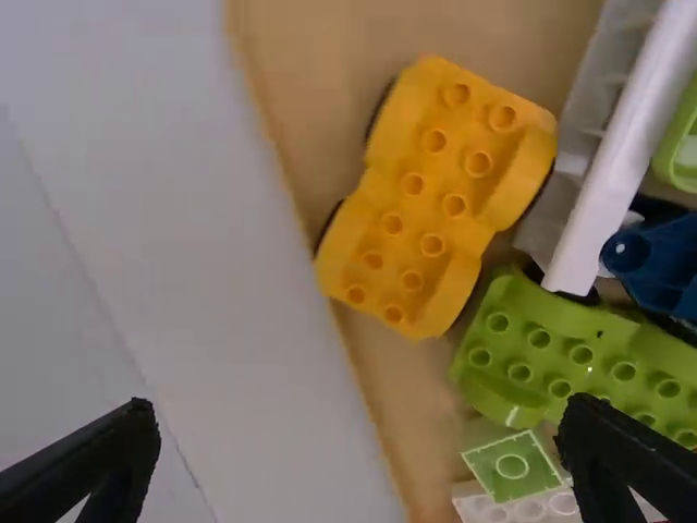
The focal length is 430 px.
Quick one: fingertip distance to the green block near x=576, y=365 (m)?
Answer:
About 0.099 metres straight-line.
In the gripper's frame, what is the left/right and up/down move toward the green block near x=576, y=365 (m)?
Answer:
Shift 0.079 metres to the right and 0.028 metres down.
